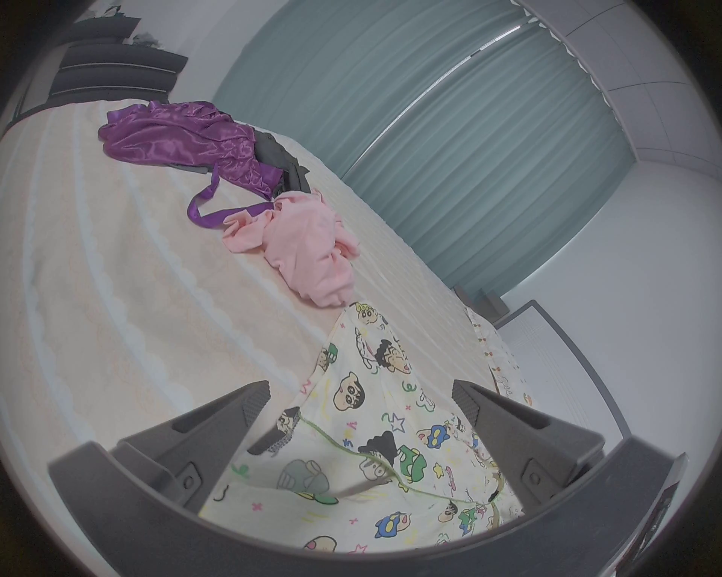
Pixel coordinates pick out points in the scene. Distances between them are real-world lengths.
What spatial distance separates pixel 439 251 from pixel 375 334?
1370 mm

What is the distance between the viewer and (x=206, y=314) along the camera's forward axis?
153 mm

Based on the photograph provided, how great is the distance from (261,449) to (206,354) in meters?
0.09

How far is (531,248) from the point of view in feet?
4.21

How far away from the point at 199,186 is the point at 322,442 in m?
0.39

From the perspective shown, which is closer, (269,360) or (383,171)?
(269,360)

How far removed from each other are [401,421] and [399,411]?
0.043 feet

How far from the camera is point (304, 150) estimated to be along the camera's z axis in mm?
1002

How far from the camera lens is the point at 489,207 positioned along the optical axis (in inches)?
48.43

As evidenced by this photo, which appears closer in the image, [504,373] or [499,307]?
[504,373]

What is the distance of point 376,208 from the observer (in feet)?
4.64

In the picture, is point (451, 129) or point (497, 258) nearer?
point (451, 129)

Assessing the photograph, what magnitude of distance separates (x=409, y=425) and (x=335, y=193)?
2.670ft

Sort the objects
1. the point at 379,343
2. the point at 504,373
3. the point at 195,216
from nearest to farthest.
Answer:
the point at 195,216 → the point at 379,343 → the point at 504,373

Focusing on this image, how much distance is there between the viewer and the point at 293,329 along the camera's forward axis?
0.714 ft

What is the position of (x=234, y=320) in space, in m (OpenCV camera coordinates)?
(-0.124, 0.032, 0.171)

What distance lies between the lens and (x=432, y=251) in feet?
4.87

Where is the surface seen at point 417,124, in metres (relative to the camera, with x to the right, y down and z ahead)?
(0.408, -1.144, 1.079)

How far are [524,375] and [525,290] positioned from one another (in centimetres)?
77.9

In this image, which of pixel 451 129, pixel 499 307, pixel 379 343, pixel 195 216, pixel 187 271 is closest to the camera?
pixel 187 271

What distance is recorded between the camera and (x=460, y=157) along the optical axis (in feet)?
3.68

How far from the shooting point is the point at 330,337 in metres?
0.24

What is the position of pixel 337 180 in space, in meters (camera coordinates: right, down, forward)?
(-0.124, -0.605, 1.004)
